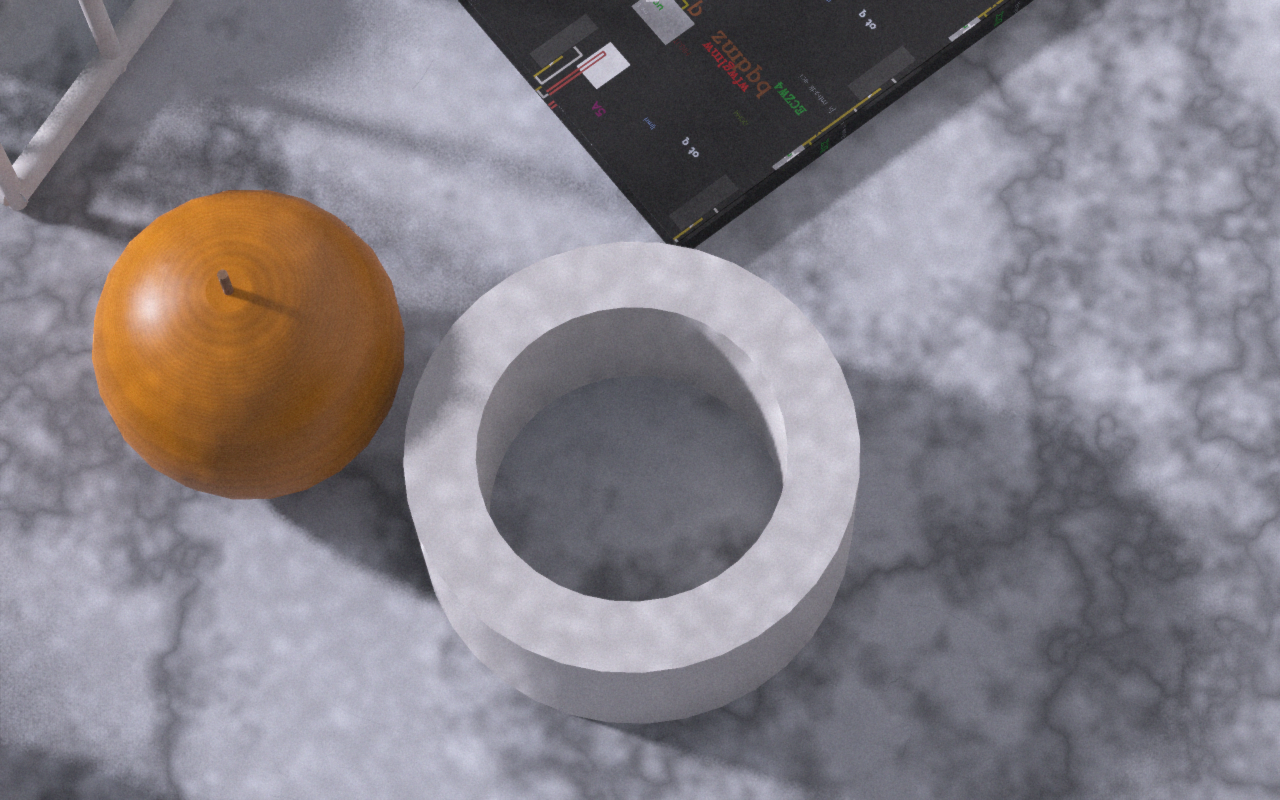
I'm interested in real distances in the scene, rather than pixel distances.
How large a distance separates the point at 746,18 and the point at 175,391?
195 millimetres

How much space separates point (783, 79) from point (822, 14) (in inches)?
0.87

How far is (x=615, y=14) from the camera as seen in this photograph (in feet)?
2.834

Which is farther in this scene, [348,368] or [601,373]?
[601,373]

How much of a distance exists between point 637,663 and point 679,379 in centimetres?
10.1

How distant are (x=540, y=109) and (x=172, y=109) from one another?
0.328 ft

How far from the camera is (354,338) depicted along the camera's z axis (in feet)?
2.557

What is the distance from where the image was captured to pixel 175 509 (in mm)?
828

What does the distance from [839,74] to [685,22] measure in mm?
44

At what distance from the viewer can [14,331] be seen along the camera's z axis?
2.778 feet

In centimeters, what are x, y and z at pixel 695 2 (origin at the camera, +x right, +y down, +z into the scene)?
(1.5, -10.7, 86.5)

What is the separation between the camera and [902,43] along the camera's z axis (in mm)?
859

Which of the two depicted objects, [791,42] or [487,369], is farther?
[791,42]

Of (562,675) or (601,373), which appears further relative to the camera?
(601,373)

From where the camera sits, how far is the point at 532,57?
860 mm

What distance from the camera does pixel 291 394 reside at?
77.2cm

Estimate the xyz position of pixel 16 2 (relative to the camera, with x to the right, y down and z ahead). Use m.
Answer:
(-0.171, -0.109, 0.880)

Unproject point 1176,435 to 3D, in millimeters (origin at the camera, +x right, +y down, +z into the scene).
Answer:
(139, 9, 828)

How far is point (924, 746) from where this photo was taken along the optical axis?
80.2 cm

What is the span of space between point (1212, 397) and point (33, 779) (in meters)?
0.317

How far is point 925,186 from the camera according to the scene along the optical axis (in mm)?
855
